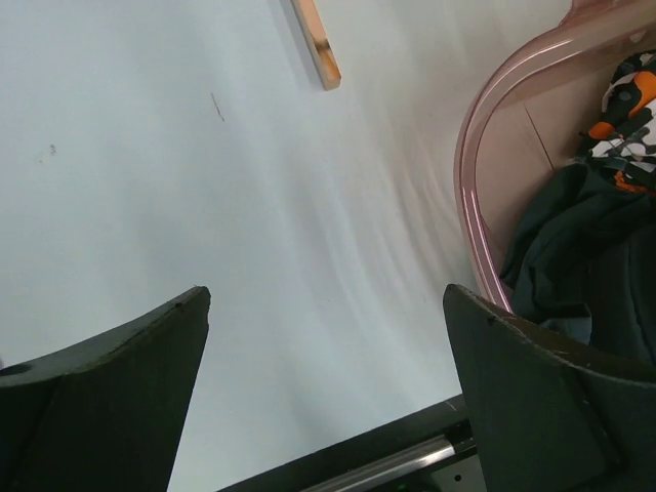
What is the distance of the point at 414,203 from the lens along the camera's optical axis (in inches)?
13.78

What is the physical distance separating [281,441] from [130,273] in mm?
195

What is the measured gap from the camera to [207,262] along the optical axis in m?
0.338

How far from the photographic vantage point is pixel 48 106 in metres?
0.328

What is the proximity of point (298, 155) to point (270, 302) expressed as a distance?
5.07 inches

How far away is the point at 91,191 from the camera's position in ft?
1.087

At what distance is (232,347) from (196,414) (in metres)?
0.066

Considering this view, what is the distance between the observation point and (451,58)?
0.350 metres

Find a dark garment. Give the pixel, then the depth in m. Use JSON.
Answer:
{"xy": [574, 246], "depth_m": 0.326}

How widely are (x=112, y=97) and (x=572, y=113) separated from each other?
0.396 metres

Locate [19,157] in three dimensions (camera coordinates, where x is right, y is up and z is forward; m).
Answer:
(-0.255, 0.070, 0.327)

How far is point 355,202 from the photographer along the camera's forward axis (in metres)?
0.346

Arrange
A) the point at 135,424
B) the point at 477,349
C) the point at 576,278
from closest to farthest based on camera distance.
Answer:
1. the point at 135,424
2. the point at 477,349
3. the point at 576,278

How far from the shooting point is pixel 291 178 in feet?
1.121

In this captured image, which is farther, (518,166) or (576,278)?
(518,166)

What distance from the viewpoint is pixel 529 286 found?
299 mm

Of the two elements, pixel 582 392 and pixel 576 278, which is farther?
pixel 576 278

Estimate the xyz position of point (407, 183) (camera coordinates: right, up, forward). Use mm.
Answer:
(69, 51, 349)
